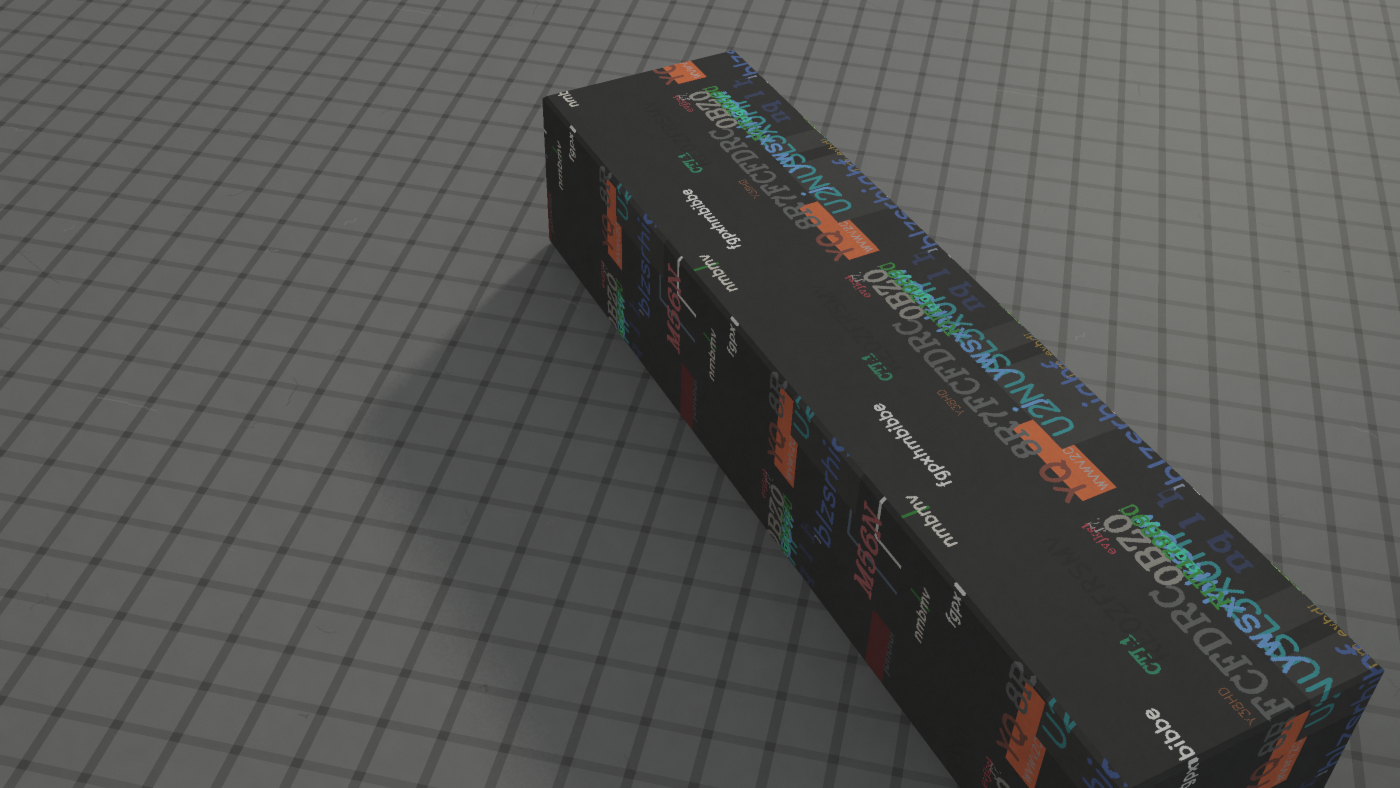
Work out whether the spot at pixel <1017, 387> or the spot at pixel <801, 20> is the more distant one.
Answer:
The spot at pixel <801, 20>.
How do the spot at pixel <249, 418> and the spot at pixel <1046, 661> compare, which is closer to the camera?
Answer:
The spot at pixel <1046, 661>.
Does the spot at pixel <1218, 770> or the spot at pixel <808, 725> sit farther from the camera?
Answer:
The spot at pixel <808, 725>.
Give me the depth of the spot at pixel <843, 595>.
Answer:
Approximately 10.9 in.
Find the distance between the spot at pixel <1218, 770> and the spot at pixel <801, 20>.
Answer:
Approximately 11.3 in.
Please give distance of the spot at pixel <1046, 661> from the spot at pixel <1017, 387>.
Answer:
Approximately 2.4 in.
